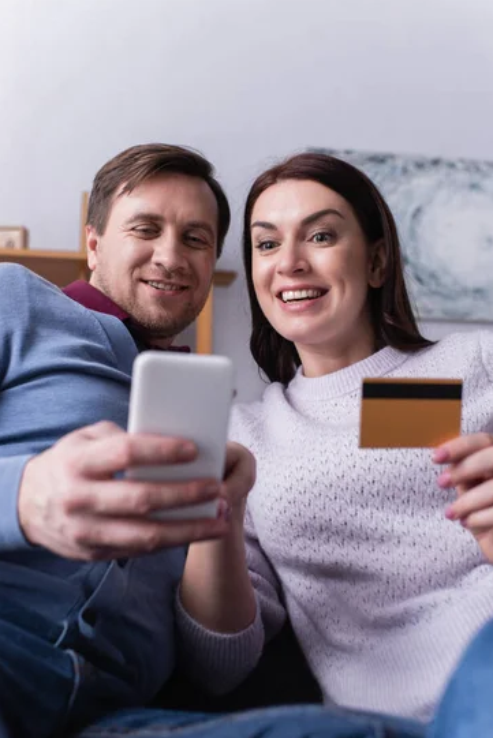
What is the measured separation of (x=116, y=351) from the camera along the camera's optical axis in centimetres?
115

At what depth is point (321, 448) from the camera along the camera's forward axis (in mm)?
1272

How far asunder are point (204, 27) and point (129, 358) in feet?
7.72

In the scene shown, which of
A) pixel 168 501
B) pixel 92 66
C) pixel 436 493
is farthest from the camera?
pixel 92 66

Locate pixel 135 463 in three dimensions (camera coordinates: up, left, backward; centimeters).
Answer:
(-8, 9, -67)

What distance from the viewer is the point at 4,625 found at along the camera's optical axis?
85cm

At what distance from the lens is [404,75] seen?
3.24m

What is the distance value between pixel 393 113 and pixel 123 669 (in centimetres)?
278

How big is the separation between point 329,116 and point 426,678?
2554 millimetres

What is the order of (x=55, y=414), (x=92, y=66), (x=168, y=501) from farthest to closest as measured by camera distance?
(x=92, y=66)
(x=55, y=414)
(x=168, y=501)

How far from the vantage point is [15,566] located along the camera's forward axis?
893mm

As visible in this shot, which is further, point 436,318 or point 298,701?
point 436,318

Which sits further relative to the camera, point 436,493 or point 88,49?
point 88,49

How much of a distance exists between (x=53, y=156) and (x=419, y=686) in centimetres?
248

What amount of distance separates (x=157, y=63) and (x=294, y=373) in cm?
194

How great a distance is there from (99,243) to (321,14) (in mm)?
2124

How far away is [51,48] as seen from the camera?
3.01m

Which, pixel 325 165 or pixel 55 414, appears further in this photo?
pixel 325 165

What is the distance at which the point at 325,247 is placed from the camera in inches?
54.4

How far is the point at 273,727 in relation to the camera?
733mm

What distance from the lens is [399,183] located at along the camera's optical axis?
3.22 metres

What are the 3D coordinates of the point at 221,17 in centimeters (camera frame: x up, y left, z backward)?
(139, 10, -311)

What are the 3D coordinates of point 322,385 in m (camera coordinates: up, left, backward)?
(-0.03, -0.14, -1.40)
